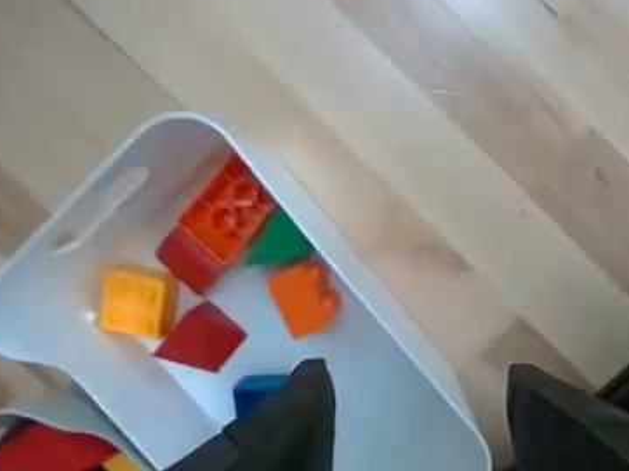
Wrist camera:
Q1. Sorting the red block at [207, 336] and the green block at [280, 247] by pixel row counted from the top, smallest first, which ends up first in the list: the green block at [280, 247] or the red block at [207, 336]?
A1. The green block.

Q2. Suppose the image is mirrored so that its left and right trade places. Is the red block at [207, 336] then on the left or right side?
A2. Right.

